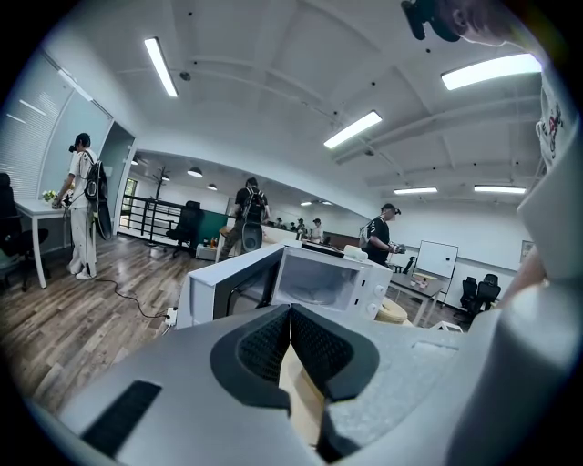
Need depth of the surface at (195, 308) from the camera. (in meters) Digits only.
0.118

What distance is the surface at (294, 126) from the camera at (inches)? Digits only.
120.7

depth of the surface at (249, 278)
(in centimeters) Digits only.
21.0

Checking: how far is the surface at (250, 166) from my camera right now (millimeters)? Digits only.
3060

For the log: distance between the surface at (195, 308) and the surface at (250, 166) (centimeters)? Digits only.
353.1

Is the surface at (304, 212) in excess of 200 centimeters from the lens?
yes

